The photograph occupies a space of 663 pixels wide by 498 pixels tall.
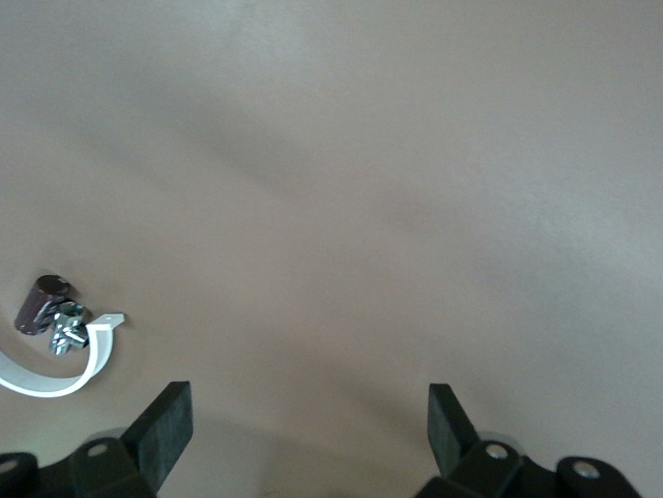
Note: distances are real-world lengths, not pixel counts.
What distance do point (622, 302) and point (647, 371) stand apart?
8.1 centimetres

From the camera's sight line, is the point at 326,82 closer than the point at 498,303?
Yes

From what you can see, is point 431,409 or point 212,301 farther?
point 212,301

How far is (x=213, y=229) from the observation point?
1.242 ft

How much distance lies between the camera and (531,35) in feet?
0.997

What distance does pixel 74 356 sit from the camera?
1.446 ft

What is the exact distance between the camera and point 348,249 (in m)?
0.372

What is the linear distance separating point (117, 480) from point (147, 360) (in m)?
0.381

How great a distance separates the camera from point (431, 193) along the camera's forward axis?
34.9 cm

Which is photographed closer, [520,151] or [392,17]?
[392,17]

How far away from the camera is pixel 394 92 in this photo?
1.070 feet

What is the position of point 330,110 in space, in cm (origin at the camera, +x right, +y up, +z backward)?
(-0.3, 11.9, -33.5)

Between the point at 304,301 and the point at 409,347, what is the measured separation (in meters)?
0.114

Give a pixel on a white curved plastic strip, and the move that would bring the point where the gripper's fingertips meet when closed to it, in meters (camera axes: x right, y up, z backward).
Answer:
[68,385], offset (-0.281, -0.082, -0.271)

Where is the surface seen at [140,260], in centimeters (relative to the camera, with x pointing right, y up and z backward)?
(-19.3, -0.7, -39.6)

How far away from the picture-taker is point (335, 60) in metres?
0.323

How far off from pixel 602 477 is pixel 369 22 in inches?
12.66

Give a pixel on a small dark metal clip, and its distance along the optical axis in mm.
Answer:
(47, 306), 397 mm

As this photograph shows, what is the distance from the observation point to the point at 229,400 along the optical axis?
0.439 metres
